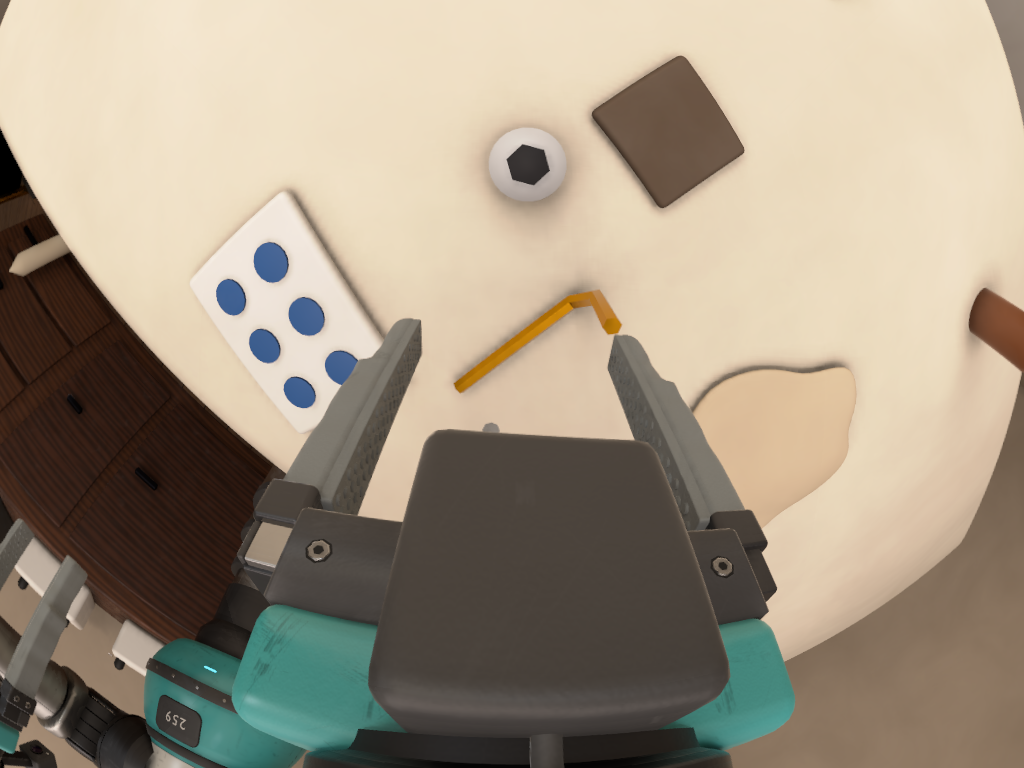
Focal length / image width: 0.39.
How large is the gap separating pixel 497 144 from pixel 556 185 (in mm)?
37

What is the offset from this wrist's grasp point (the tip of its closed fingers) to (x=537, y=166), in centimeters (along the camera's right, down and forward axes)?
(1.0, -8.8, 0.6)

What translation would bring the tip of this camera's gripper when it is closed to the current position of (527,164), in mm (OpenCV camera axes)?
(5, -89, 5)

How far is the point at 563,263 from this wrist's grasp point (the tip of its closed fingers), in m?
0.09

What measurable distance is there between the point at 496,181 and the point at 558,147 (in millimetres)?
36

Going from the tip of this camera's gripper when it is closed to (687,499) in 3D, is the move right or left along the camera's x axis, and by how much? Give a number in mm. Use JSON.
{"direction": "right", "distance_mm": 40}

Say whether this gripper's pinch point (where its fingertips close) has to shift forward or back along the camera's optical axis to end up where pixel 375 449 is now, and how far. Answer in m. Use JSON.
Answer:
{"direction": "back", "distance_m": 0.059}

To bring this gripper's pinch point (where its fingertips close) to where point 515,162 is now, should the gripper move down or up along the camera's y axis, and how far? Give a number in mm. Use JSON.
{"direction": "up", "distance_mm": 90}

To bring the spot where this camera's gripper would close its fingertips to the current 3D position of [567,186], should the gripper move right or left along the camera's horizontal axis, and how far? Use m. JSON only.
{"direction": "right", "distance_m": 0.030}

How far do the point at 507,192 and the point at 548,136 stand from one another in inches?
1.44

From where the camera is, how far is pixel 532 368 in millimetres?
277

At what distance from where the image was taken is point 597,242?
229 mm

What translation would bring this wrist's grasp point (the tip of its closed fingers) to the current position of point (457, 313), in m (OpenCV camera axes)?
(-0.038, -0.029, 0.088)

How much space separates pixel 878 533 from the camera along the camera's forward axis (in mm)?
436

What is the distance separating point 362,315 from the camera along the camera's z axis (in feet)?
0.81

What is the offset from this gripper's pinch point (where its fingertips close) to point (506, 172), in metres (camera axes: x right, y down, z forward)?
(-0.005, -0.088, 0.012)

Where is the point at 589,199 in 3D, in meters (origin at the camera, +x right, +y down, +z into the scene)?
(0.046, -0.109, 0.215)

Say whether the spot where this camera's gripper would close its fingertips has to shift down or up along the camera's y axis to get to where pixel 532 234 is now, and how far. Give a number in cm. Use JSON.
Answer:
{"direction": "up", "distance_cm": 7.2}

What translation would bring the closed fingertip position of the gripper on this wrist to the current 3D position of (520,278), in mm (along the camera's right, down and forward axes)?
(3, -49, 75)

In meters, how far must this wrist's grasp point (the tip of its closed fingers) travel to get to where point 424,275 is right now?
0.11
